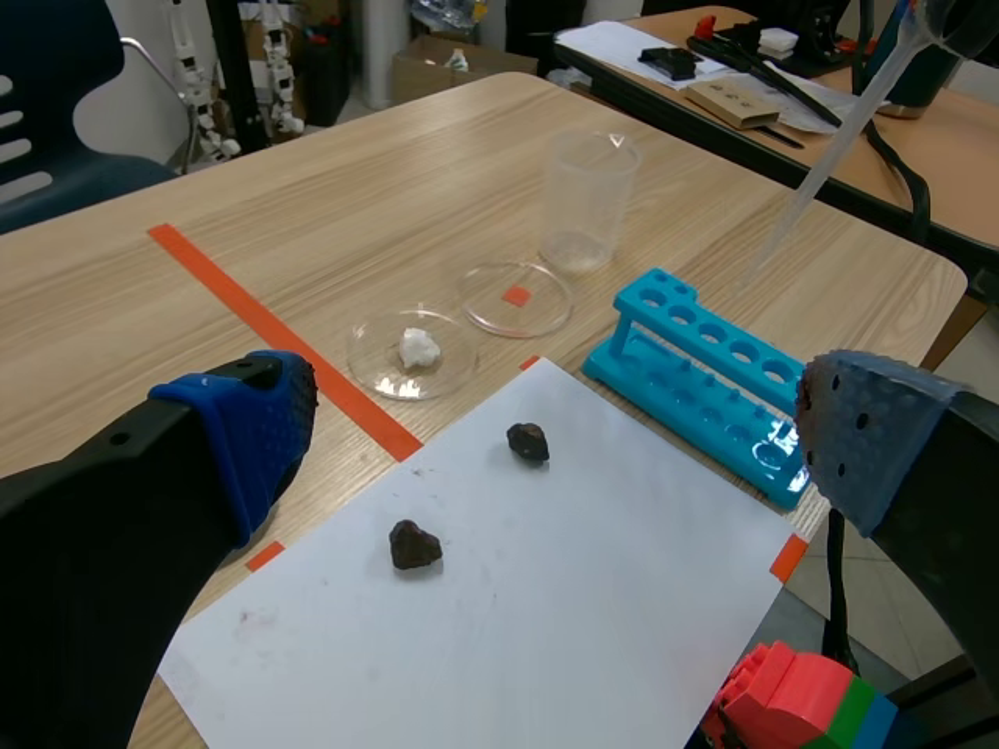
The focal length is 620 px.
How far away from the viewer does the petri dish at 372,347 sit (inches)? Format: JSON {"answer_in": 17.3}
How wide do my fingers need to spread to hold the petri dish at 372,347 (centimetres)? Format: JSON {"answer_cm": 8.9}
